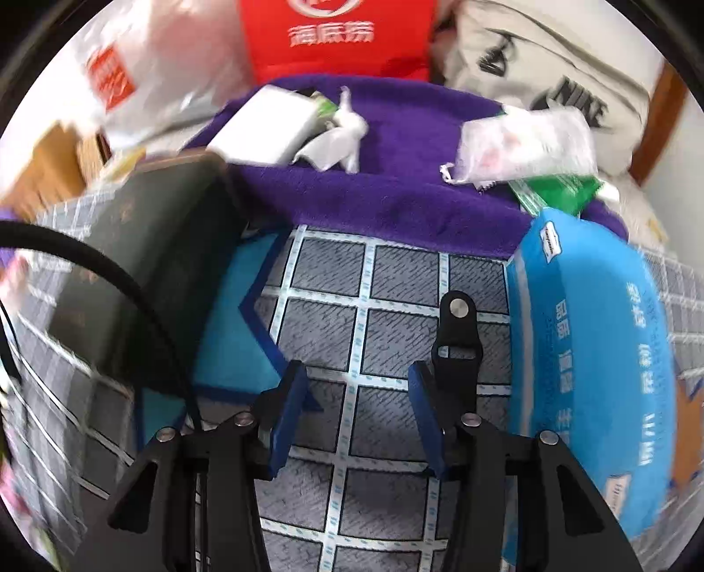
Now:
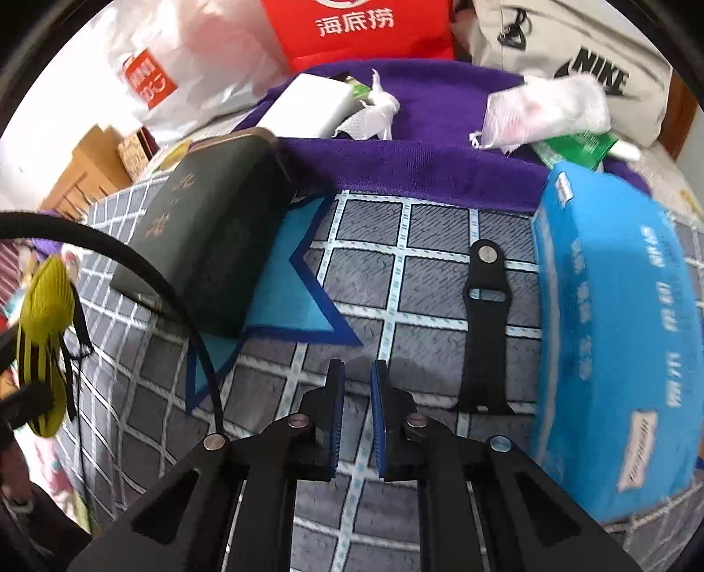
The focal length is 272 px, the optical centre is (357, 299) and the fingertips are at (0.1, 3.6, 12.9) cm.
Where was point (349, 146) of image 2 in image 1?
[307, 177]
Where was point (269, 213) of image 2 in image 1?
[217, 247]
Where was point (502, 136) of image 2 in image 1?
[476, 171]
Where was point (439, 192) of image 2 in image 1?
[407, 233]
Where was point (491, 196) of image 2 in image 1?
[464, 240]
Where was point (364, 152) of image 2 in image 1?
[325, 185]
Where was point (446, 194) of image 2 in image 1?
[415, 236]
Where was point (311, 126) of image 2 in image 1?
[270, 147]
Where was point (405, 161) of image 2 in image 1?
[370, 198]
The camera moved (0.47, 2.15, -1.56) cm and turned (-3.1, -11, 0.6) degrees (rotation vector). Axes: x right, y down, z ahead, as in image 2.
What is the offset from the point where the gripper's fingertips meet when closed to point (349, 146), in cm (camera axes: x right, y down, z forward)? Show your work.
Match in image 1: (307, 177)
Lens distortion: too large to triangulate
Depth by eye: about 14.4 cm
Right of the camera: about -0.5 cm
Down from the camera: about -9.1 cm
From the fingertips = (right, down, depth) - fingertips = (-0.5, -9.1, 14.4) - (0.1, 3.6, 12.9) = (-0.6, -12.7, 1.5) cm
Is that point where the fingertips would close? no
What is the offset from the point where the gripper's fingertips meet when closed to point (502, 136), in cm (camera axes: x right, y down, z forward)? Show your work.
Match in image 1: (476, 171)
Lens distortion: too large to triangulate
Depth by eye: about 15.7 cm
Right of the camera: about 11.0 cm
Down from the camera: about -12.4 cm
From the fingertips = (right, down, depth) - fingertips = (11.0, -12.4, 15.7) - (0.1, 3.6, 12.9) = (10.9, -16.0, 2.8) cm
Is that point where the fingertips would close? no
